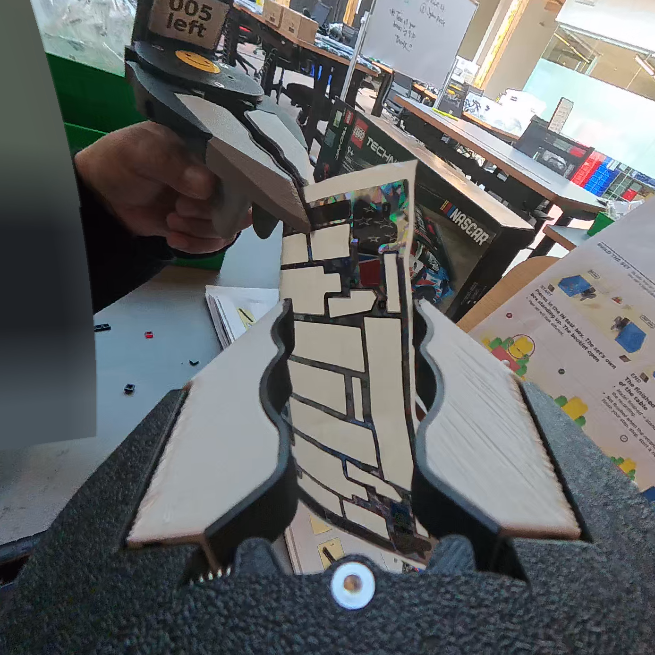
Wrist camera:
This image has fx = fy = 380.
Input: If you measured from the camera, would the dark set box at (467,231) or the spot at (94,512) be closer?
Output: The spot at (94,512)
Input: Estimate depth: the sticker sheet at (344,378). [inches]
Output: ~7.3 in
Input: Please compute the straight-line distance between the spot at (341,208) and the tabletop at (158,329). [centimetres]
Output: ~40.2 cm
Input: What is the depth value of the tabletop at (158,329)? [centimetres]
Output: ~50.7 cm
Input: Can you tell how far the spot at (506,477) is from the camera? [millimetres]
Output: ~68 mm
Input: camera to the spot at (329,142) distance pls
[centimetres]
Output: ~74.9 cm
